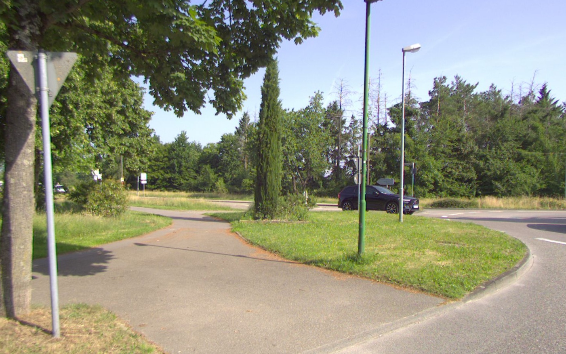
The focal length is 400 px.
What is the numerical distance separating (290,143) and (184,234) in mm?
35652

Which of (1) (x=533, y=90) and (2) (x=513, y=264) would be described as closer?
(2) (x=513, y=264)

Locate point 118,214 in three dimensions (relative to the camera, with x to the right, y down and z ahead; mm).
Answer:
(-6982, 1538, 16482)

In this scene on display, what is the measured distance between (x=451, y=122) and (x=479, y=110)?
17.2 meters

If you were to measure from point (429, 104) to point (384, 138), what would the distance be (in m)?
10.1

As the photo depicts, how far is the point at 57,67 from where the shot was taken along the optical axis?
11.5 feet

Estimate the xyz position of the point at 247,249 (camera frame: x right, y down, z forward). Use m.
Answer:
(-0.89, 1.73, 9.87)

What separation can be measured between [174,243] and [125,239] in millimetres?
1643

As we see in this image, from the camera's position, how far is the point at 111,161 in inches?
635

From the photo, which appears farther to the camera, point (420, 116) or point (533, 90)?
point (533, 90)

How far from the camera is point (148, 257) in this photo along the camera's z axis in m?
8.41

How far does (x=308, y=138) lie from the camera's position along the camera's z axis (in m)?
47.8

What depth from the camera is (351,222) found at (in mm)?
14591

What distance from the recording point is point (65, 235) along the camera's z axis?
1030 centimetres

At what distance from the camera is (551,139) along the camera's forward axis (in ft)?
178

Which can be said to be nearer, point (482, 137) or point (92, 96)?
point (92, 96)

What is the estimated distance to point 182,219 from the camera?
17.5 meters

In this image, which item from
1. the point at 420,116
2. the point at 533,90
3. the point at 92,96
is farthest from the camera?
the point at 533,90

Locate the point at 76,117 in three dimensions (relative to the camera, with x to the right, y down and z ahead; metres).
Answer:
(-6.92, -1.91, 12.92)

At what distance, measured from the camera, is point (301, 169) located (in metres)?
57.1

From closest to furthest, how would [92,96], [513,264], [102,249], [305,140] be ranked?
[513,264] → [102,249] → [92,96] → [305,140]

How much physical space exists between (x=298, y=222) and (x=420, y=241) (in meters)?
6.89

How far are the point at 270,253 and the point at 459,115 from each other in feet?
155
